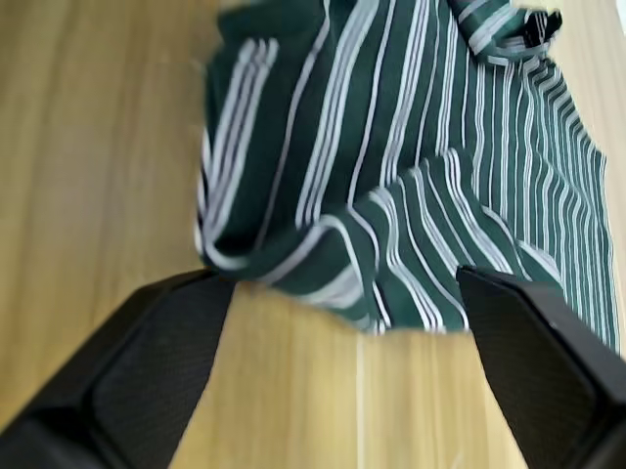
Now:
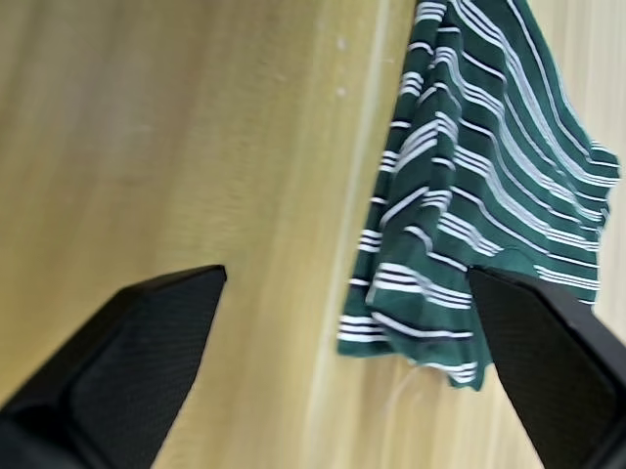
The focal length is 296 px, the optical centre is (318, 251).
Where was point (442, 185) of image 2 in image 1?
moved
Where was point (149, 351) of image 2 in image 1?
on the gripper
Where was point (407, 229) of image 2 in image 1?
moved
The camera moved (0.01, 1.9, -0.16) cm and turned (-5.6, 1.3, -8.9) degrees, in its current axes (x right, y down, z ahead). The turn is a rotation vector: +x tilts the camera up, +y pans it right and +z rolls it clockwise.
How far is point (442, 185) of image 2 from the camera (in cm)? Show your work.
Same point in image 1: it moved, so can't triangulate
Depth ≈ 17.5 cm
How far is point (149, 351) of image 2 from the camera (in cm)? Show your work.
Same point in image 1: it moves with the camera, so can't triangulate
Depth ≈ 6.1 cm
